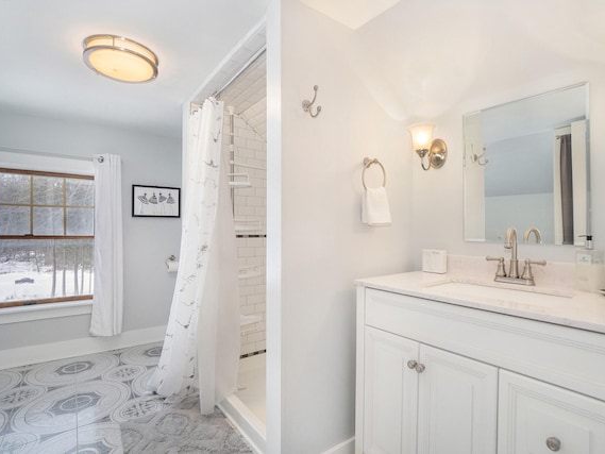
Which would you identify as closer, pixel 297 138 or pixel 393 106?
pixel 297 138

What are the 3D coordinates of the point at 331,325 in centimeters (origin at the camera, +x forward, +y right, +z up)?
(162, 16, -52)

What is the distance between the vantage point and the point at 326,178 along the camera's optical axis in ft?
5.26

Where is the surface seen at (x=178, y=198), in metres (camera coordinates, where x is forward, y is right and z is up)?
(3.82, -1.50, 0.35)

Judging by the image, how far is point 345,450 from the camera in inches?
63.7

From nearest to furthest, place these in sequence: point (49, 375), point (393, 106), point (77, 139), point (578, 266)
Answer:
point (578, 266) → point (393, 106) → point (49, 375) → point (77, 139)

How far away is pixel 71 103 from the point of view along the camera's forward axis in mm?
2798

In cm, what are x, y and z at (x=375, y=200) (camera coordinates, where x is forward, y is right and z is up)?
(169, 41, 15)

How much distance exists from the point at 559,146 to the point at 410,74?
0.86 m

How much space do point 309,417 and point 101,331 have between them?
2719mm

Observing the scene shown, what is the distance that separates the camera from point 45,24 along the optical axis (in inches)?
68.6

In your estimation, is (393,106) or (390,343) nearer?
(390,343)

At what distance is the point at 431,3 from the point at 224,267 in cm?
192

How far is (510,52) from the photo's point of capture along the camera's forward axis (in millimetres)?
1452

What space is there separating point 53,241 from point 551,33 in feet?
14.0

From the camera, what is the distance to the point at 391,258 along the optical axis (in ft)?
6.25

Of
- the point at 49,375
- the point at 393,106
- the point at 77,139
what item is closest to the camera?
the point at 393,106

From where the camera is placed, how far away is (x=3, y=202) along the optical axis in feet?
10.1

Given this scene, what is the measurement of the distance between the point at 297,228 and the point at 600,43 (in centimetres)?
152

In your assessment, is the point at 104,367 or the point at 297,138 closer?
the point at 297,138

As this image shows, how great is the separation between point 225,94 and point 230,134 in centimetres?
37

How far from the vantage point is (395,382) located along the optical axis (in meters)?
1.37

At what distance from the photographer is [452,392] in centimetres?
116
